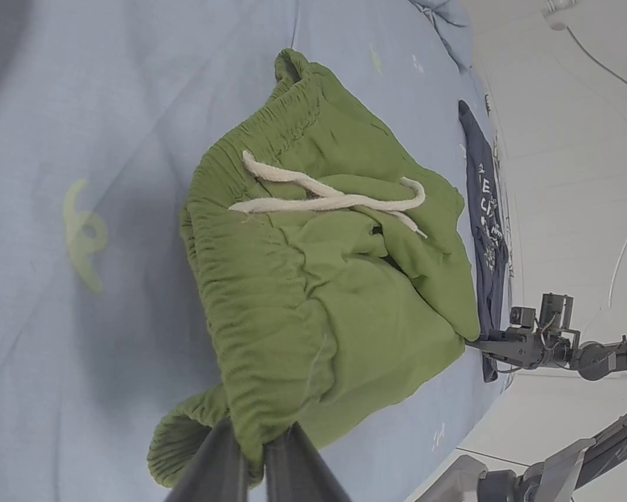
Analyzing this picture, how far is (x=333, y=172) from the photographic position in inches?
8.89

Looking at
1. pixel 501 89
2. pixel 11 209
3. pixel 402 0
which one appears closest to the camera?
pixel 11 209

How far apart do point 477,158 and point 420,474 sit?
26.17 inches

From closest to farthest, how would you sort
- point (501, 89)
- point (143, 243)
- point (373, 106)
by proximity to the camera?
1. point (143, 243)
2. point (373, 106)
3. point (501, 89)

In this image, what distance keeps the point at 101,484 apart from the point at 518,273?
3.864 feet

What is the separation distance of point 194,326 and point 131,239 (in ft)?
0.195

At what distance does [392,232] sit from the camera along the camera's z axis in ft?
0.769

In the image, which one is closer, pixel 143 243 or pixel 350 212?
pixel 143 243

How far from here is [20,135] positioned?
0.316 feet

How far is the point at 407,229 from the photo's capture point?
0.811 feet

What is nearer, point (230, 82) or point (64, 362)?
point (64, 362)

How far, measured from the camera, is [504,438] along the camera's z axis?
616 millimetres

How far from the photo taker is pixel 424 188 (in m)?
0.303

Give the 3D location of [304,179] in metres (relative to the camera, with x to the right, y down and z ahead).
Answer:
(-0.005, -0.044, 0.187)

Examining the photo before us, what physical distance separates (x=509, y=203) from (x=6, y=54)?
1263 mm

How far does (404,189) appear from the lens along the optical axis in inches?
10.42

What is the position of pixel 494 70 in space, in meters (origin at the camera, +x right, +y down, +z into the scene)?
(0.772, -0.733, 1.089)

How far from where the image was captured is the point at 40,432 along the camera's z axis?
0.291 ft

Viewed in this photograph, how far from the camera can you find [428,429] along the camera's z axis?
387 mm

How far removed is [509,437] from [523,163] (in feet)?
2.894

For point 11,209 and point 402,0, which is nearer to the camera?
point 11,209

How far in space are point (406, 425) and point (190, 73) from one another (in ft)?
1.362

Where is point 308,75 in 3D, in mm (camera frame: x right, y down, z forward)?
(0, -137, 221)
